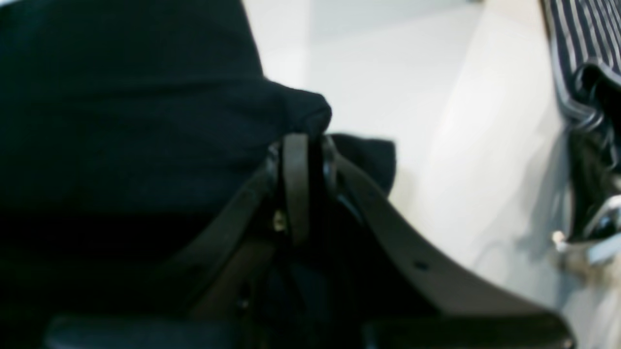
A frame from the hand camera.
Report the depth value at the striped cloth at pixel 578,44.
It's 25.0 centimetres away.
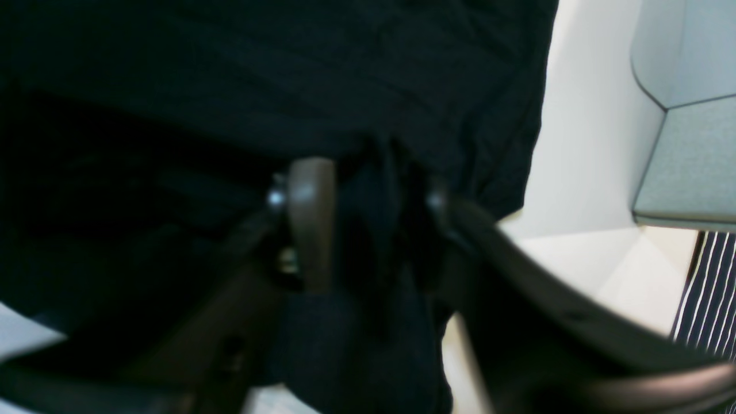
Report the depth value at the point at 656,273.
It's 28.9 centimetres away.
